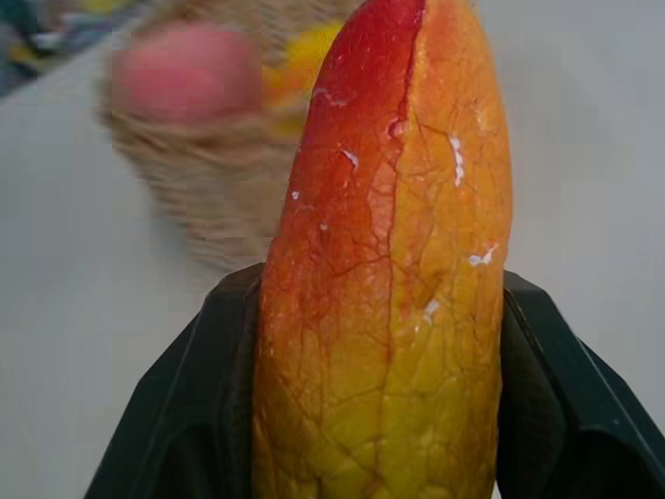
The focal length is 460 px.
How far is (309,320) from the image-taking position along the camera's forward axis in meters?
0.062

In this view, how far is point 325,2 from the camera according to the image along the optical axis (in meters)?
0.321

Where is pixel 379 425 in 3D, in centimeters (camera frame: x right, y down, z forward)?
(0.6, 2.2, 5.7)

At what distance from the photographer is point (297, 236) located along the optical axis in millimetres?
68

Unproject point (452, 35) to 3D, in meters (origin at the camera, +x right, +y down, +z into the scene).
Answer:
(0.020, -0.035, 0.074)

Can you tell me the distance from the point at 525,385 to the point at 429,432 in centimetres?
1.5

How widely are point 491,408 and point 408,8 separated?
63 mm

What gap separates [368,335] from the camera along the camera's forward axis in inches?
2.30

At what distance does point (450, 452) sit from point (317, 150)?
0.154 feet

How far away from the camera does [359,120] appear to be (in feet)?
0.225

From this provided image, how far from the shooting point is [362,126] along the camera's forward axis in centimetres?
6.8

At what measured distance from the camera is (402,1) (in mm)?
76

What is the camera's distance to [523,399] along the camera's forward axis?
6.3 cm

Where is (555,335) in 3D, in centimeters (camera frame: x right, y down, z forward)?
(3.1, 1.2, 6.4)

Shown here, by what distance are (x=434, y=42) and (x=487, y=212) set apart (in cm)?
2.8

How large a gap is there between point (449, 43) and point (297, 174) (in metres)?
0.032

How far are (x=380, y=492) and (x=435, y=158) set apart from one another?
1.73 inches

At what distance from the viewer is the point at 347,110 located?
0.071m
